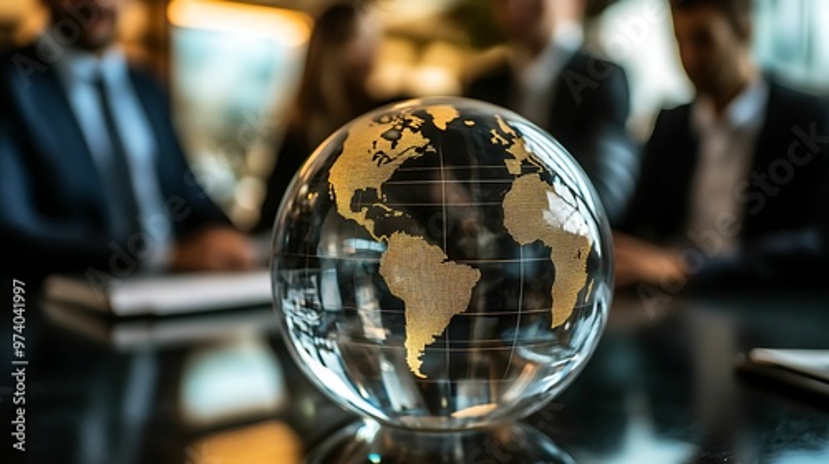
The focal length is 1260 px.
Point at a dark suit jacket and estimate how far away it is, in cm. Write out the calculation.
Pixel: (582, 121)
Edges: (504, 62), (635, 173)
Size in the image = sqrt((635 - 504)^2 + (173 - 62)^2) = 172 px
Real size ≈ 34.1 cm
Distance from the camera = focal length * real size / size in the image = 1260 * 34.1 / 172 = 249.8 cm
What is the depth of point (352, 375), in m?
0.966
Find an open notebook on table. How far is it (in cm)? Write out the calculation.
Pixel: (163, 292)
Edges: (45, 294), (269, 290)
Size in the image = sqrt((269 - 45)^2 + (294 - 290)^2) = 224 px
Real size ≈ 28.7 cm
Distance from the camera = focal length * real size / size in the image = 1260 * 28.7 / 224 = 161.4 cm
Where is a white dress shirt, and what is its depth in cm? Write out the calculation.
Pixel: (128, 133)
Edges: (83, 52), (166, 261)
Size in the image = sqrt((166 - 83)^2 + (261 - 52)^2) = 225 px
Real size ≈ 43.6 cm
Distance from the camera = focal length * real size / size in the image = 1260 * 43.6 / 225 = 244.2 cm
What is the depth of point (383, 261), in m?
0.947
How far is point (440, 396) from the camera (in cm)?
95.2
